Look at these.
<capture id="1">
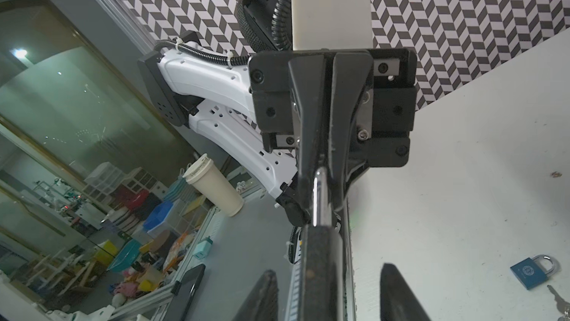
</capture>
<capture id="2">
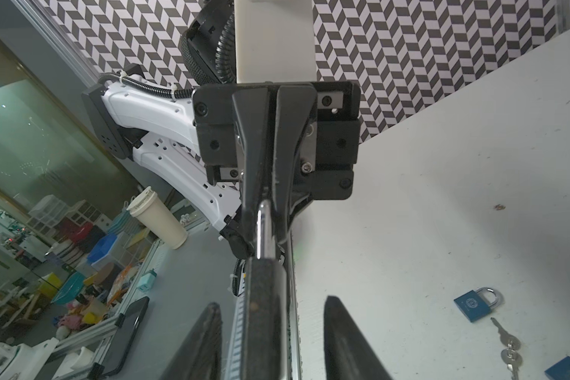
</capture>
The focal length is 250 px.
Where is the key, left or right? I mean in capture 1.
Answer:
right
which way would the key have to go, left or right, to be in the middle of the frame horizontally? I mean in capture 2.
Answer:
left
